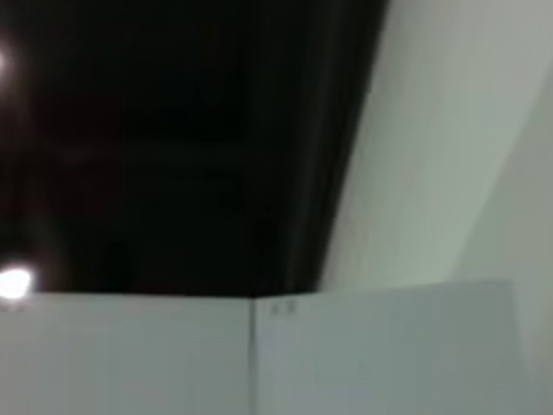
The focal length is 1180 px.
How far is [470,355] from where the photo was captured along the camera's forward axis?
4.238 feet

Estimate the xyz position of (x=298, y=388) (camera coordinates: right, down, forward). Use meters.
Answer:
(0.024, 0.200, 1.294)

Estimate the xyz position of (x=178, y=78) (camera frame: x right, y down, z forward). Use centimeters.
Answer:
(-31.5, -41.4, 394.1)

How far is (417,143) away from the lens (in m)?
2.003

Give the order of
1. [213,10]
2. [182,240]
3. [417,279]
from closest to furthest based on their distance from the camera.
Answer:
1. [417,279]
2. [213,10]
3. [182,240]

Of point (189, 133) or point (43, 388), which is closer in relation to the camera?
point (43, 388)

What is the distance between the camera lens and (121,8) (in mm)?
3711

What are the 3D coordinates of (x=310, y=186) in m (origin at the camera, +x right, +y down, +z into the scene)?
(0.080, -0.051, 2.798)

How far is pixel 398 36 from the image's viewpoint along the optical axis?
218.9cm

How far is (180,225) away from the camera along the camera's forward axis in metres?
4.511

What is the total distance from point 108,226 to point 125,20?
106.3 centimetres

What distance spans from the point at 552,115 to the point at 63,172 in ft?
10.819

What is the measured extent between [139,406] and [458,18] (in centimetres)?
80.4

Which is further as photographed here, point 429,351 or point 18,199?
point 18,199

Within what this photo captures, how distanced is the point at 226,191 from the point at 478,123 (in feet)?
9.216

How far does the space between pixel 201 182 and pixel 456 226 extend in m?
2.710

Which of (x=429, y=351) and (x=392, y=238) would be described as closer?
(x=429, y=351)

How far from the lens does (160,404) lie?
1.299 meters

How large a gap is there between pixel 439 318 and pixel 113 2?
101.32 inches

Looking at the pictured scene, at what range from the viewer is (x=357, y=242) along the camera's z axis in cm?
252.1

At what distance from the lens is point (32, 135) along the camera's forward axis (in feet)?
14.321

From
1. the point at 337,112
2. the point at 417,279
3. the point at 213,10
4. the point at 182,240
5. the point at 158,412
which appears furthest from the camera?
the point at 182,240

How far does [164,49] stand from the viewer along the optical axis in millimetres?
3827
